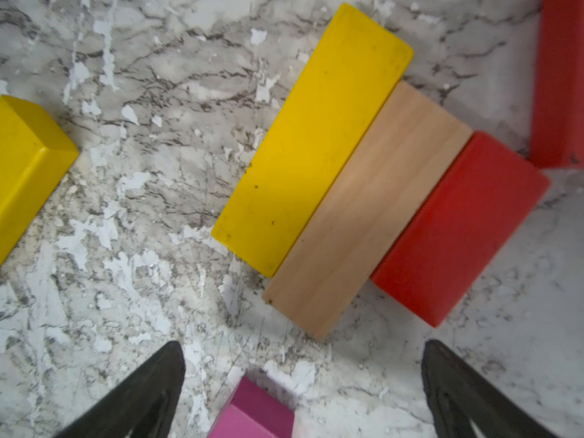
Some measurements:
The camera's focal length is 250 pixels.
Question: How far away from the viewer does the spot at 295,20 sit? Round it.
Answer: 10cm

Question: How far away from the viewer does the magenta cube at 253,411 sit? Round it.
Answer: 11cm

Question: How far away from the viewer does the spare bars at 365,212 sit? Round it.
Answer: 9cm

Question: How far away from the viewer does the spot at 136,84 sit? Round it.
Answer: 11cm

